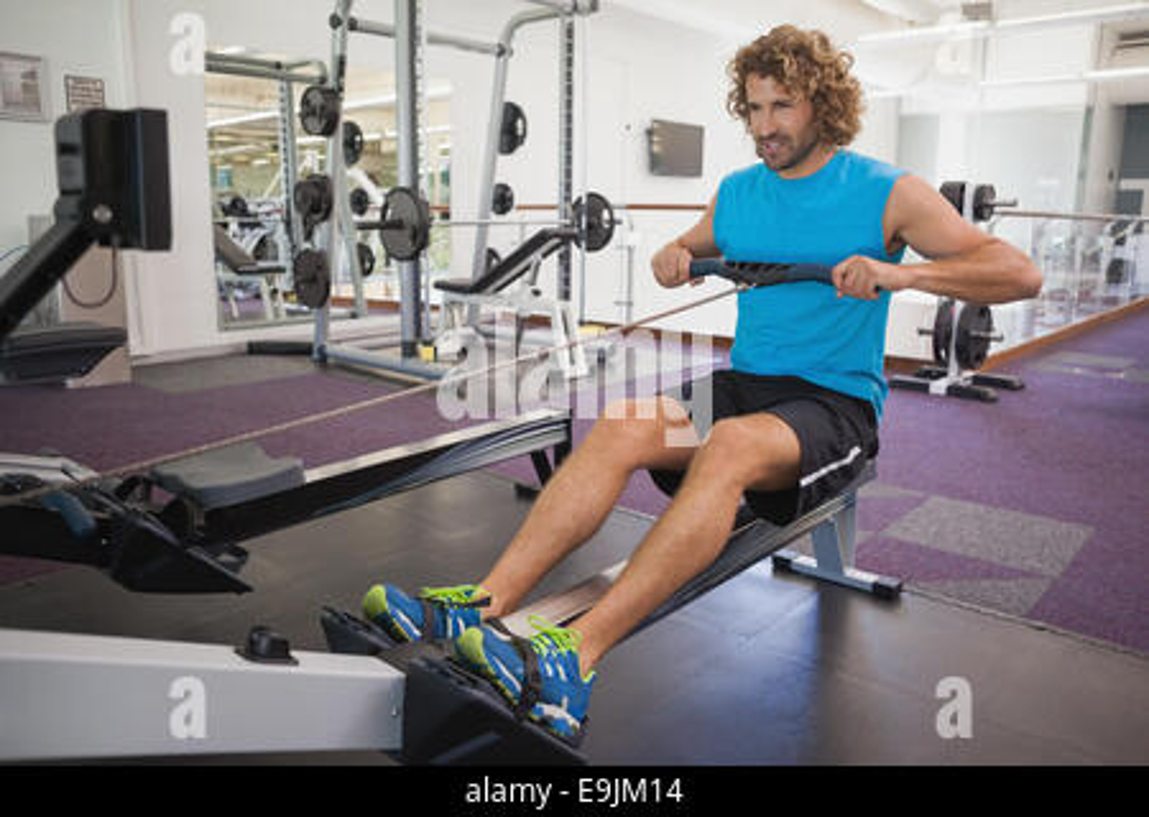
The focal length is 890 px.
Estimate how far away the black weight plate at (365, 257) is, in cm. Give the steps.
Edge pixels: (362, 241), (369, 275)
Physical span ≈ 20.5 cm
Span in pixels = √((369 − 362)² + (275 − 241)²) = 35 px
Distance = focal length × physical span ÷ span in pixels = 890 × 20.5 ÷ 35 = 521.3 cm
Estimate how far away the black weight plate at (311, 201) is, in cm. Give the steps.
Edge pixels: (313, 173), (313, 224)
Physical span ≈ 23.5 cm
Span in pixels = 224 − 173 = 51 px
Distance = focal length × physical span ÷ span in pixels = 890 × 23.5 ÷ 51 = 410.1 cm
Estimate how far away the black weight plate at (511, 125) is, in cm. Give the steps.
Edge pixels: (513, 101), (509, 155)
Physical span ≈ 30.2 cm
Span in pixels = √((513 − 509)² + (155 − 101)²) = 54 px
Distance = focal length × physical span ÷ span in pixels = 890 × 30.2 ÷ 54 = 497.7 cm
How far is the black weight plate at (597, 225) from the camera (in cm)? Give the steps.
Edge pixels: (594, 191), (594, 252)
Physical span ≈ 29.6 cm
Span in pixels = 252 − 191 = 61 px
Distance = focal length × physical span ÷ span in pixels = 890 × 29.6 ÷ 61 = 431.9 cm
